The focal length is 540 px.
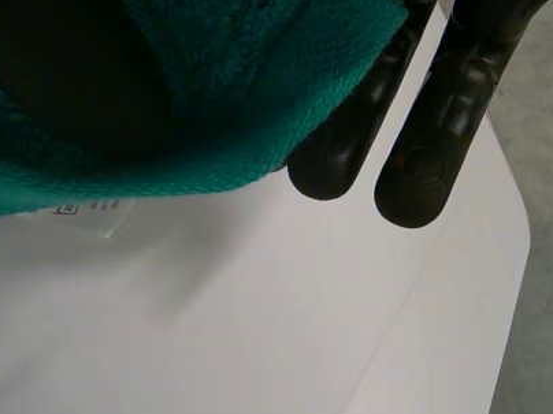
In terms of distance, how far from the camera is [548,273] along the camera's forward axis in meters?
0.642

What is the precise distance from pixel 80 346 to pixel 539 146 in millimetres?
555

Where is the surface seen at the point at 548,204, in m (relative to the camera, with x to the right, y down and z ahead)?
(0.298, -0.003, 0.607)

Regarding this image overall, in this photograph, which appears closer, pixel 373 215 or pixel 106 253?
pixel 106 253

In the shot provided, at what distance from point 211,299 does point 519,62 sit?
1.583 ft

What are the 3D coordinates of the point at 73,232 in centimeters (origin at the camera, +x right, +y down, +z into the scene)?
(-6.3, 0.8, 16.5)

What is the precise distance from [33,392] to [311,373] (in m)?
0.128

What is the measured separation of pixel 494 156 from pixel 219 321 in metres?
0.449

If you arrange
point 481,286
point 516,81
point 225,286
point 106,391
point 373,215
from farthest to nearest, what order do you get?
point 516,81 → point 481,286 → point 373,215 → point 225,286 → point 106,391

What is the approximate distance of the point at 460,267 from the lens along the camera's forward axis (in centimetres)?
41.0

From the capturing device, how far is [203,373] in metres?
0.191

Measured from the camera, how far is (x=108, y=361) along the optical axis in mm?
164

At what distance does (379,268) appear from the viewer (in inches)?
12.19

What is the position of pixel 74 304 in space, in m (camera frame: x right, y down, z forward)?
(-0.061, 0.029, 0.160)

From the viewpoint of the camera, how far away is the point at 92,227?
6.73 inches

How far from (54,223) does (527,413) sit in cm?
75.7

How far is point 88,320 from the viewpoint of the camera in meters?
0.162

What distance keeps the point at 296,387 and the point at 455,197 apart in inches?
10.20

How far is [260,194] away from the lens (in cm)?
23.9

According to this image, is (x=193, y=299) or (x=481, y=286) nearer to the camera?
(x=193, y=299)

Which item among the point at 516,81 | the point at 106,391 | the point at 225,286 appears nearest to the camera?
the point at 106,391

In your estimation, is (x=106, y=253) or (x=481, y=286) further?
(x=481, y=286)

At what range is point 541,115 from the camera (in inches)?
22.49
